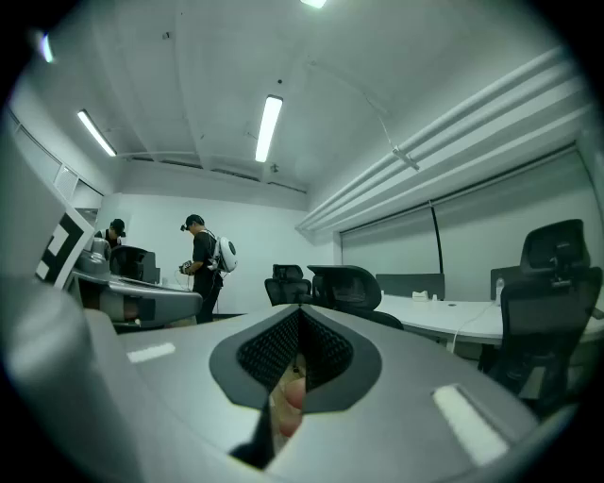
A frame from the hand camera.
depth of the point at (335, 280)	50 centimetres
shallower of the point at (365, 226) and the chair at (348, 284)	the chair at (348, 284)
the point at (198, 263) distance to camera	128 centimetres
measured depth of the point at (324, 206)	210 centimetres
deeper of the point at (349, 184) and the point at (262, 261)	the point at (262, 261)
